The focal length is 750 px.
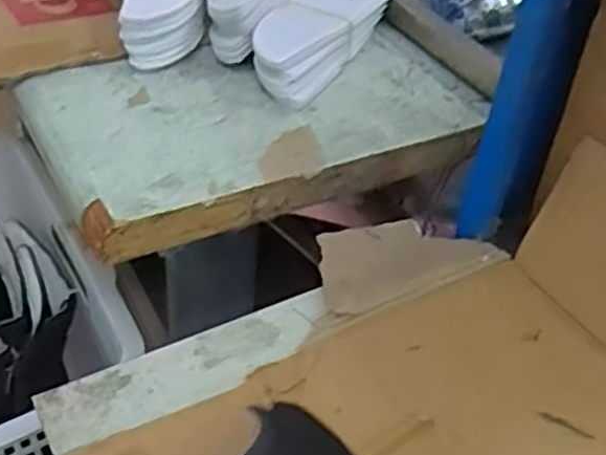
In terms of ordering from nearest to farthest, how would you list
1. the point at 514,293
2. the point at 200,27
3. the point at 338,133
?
1. the point at 514,293
2. the point at 338,133
3. the point at 200,27

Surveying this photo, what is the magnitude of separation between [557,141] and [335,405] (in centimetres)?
27.7

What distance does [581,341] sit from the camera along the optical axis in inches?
23.08

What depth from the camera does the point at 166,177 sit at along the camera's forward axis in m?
0.606

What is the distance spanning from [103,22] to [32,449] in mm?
425

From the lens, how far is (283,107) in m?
0.708

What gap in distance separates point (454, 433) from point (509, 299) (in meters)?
0.147

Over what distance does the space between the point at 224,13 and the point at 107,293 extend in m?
0.293

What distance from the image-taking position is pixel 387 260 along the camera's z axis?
61.7 cm

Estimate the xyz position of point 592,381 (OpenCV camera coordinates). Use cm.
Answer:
(22.0, 11.6, 55.8)

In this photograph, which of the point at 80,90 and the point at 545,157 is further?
the point at 80,90

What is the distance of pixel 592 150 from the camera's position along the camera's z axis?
57.7cm

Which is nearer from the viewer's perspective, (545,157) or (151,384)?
(151,384)

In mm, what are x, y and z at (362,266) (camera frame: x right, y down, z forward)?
(49, 32, 609)

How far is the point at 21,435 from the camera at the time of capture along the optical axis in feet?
1.999

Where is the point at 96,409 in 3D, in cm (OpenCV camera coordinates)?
(-14.1, 12.5, 51.5)

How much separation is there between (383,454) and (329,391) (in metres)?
0.066

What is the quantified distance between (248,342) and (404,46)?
1.388ft

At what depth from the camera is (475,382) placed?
1.782ft

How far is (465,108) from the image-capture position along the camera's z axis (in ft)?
2.454

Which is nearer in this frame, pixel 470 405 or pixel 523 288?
pixel 470 405

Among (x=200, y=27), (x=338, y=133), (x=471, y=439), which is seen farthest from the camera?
(x=200, y=27)

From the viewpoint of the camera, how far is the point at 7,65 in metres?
0.721
